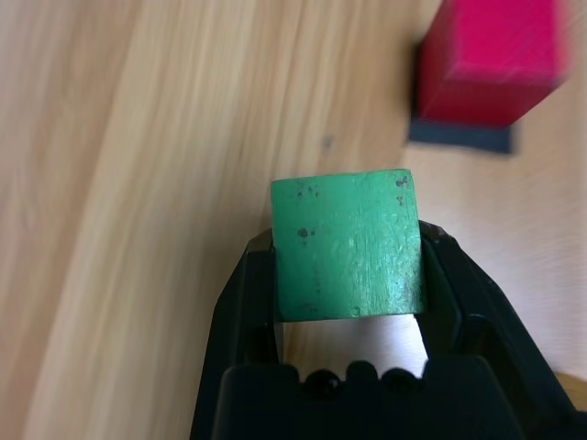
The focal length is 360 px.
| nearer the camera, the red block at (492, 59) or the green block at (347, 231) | the green block |
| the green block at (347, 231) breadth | 1.6 in |
